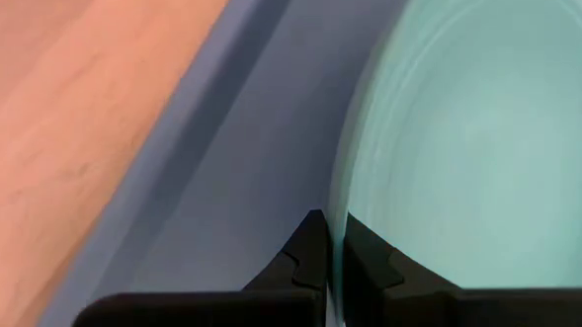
[INFO] the spot at pixel (254, 258) depth: 13.7 centimetres
[INFO] deeper object, the spot at pixel (14, 258) vs the spot at pixel (517, 63): the spot at pixel (517, 63)
[INFO] distance camera to the spot at pixel (237, 128): 13.4 centimetres
[INFO] estimated depth of the spot at pixel (92, 260): 11.4 centimetres
[INFO] sensor-to-spot at pixel (132, 112) distance: 11.9 centimetres
[INFO] the spot at pixel (14, 7) depth estimate: 10.7 centimetres
